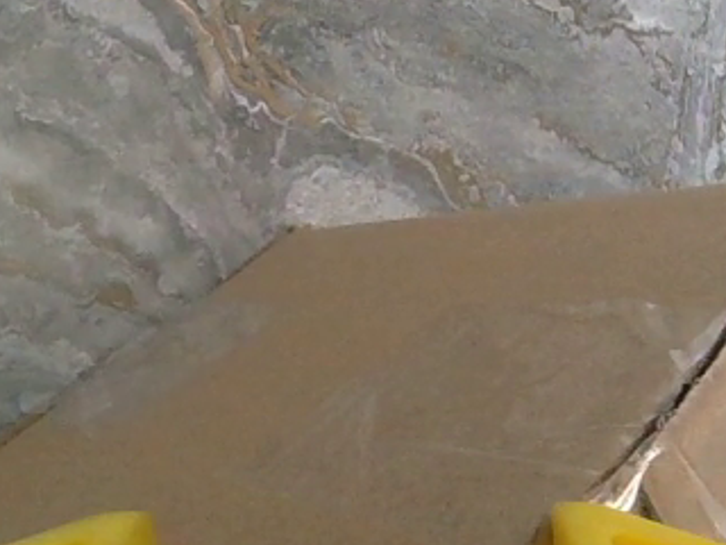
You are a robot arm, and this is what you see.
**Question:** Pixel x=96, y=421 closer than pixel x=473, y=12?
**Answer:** Yes

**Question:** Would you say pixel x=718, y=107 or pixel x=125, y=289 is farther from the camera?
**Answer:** pixel x=718, y=107

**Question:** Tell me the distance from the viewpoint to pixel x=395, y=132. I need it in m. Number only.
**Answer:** 0.287

